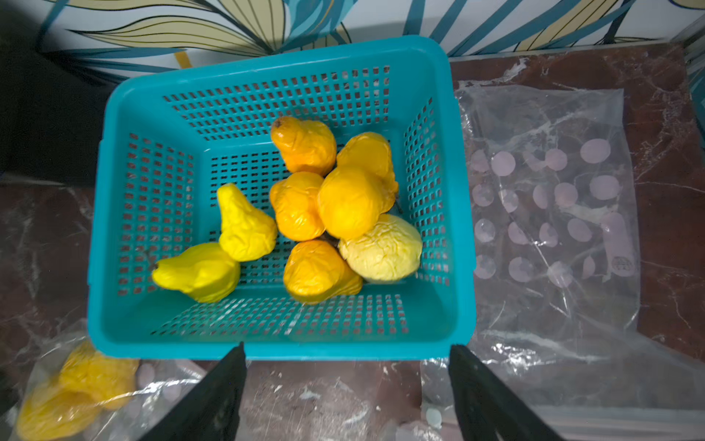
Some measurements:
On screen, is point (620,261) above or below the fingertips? above
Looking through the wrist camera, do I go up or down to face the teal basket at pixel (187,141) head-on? up
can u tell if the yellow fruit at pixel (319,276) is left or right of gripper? left
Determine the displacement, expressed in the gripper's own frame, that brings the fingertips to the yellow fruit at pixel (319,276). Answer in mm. left 28, down 73, forward 135
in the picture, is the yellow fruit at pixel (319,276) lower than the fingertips no
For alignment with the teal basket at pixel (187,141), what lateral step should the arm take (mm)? left 216
